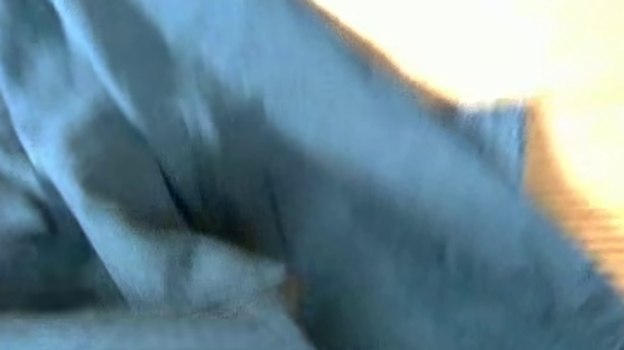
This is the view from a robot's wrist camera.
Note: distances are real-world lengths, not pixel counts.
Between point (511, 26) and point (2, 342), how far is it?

Approx. 28.3 centimeters

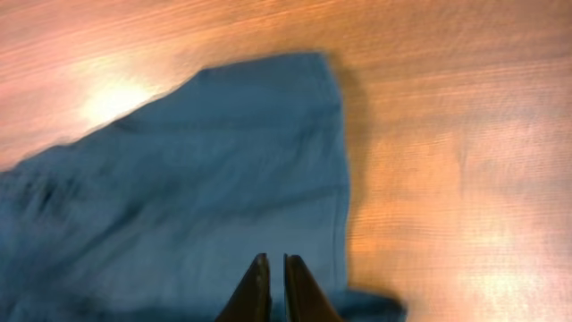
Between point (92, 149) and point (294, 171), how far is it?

Approx. 20.5 centimeters

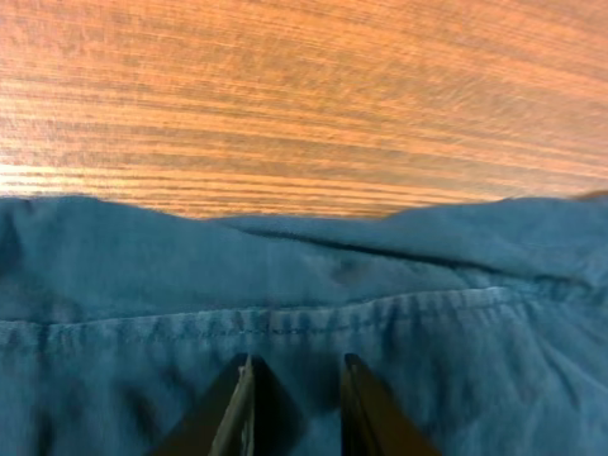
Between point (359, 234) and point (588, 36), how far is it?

Approx. 16.8 centimeters

